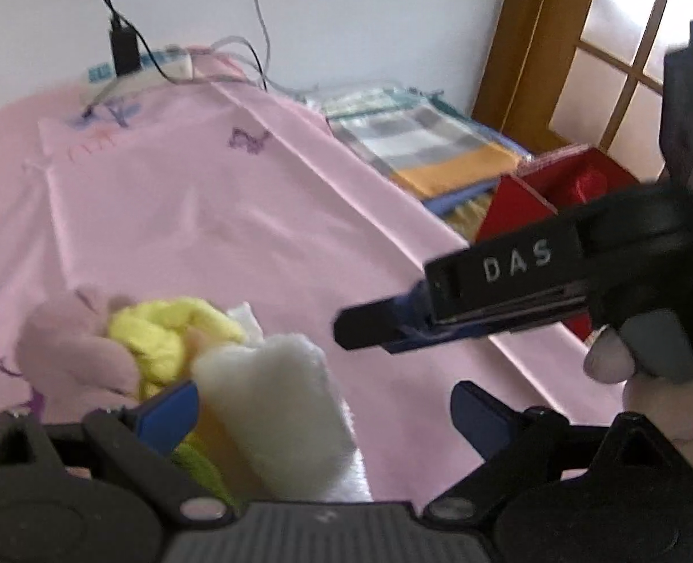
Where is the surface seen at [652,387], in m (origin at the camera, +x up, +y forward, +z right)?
(-0.035, 0.112, 0.103)

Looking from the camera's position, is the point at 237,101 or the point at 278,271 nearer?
the point at 278,271

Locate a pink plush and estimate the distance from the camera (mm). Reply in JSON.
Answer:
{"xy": [72, 348], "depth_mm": 181}

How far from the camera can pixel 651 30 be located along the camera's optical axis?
2.816 ft

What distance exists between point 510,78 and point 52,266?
1.455 m

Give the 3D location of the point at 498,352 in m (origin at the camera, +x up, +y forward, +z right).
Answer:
(-0.050, 0.289, 0.109)

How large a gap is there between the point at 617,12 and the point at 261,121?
123.5 centimetres

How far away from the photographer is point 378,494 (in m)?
0.218

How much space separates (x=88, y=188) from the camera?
0.357 m

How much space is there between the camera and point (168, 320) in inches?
8.96

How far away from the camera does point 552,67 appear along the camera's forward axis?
1.173 meters

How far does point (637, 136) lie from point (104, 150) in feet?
4.586

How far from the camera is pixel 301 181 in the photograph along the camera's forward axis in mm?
397

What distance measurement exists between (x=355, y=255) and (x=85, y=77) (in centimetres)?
49.2

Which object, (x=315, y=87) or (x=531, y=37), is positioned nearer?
(x=315, y=87)

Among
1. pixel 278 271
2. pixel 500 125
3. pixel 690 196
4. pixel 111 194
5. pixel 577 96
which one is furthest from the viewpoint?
pixel 500 125

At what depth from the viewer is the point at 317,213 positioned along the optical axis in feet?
1.201

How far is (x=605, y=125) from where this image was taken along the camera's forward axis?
1.133 metres
